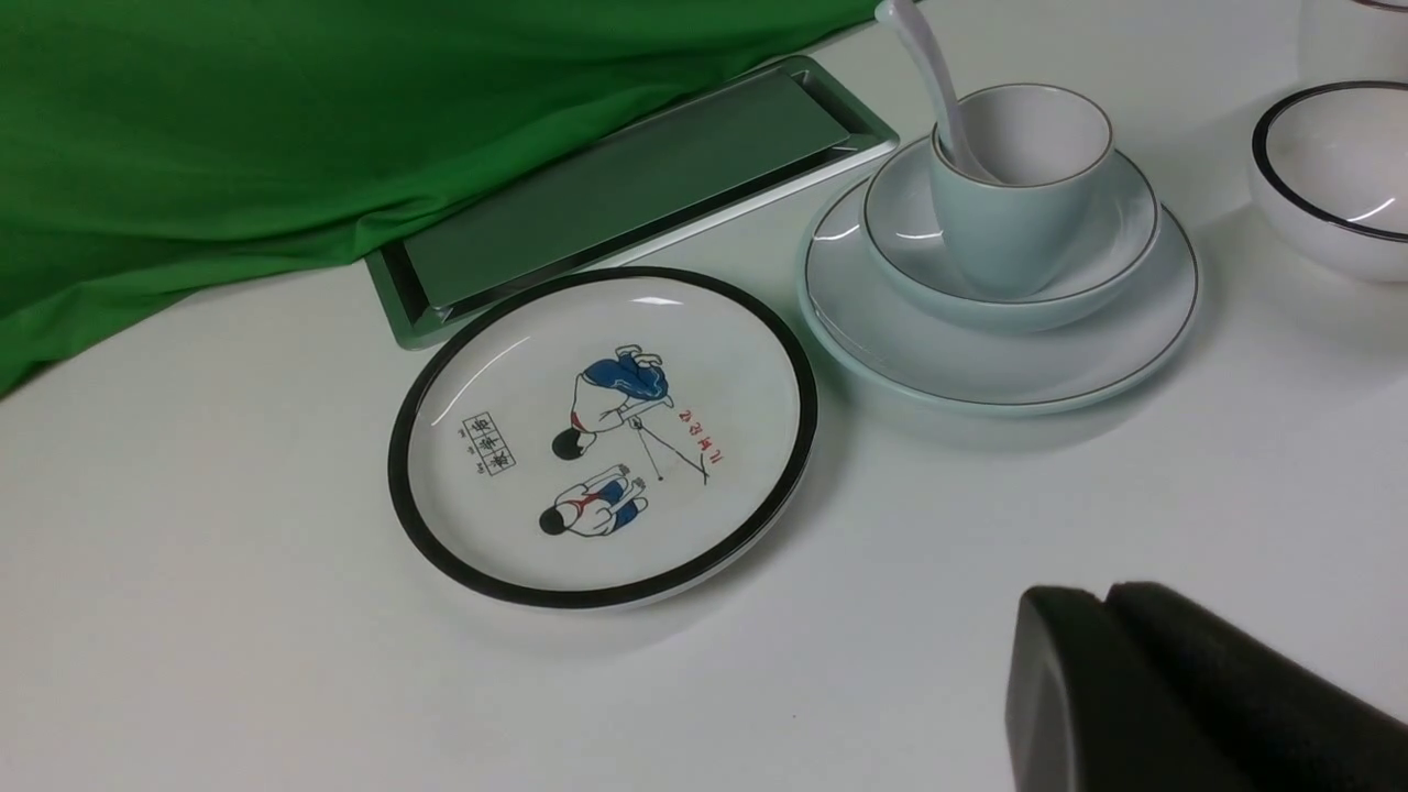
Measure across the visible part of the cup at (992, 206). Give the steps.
Physical size ≈ 8.7 cm
Endpoints: (962, 273), (1048, 86)
Size in pixels = sqrt((1048 - 962)^2 + (273 - 86)^2) = 206 px
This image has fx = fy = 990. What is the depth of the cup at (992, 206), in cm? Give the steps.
Depth = focal length * physical size / size in pixels = 990 * 8.7 / 206 = 41.8 cm
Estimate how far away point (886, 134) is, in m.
0.572
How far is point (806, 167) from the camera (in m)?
0.560
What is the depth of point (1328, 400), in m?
0.418
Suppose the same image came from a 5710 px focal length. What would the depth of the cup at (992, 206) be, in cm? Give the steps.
Depth = focal length * physical size / size in pixels = 5710 * 8.7 / 206 = 241.2 cm
